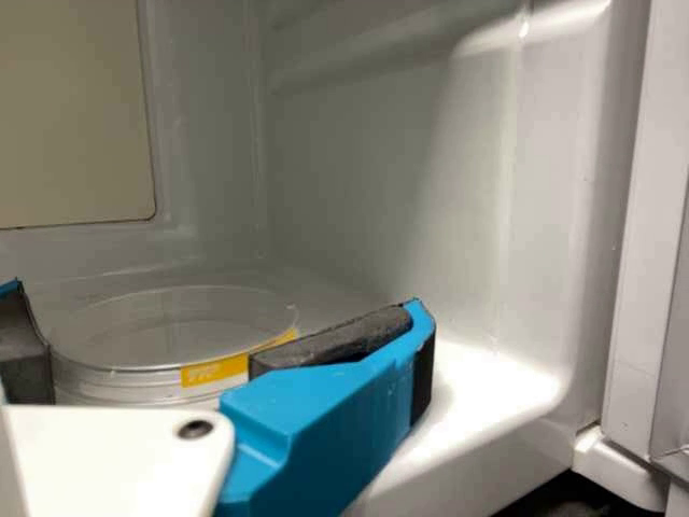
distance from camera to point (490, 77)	17.4 cm
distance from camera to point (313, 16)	26.1 cm
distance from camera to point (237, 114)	33.7 cm
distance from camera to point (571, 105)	15.2 cm
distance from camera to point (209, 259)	34.8 cm
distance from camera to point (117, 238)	31.8 cm
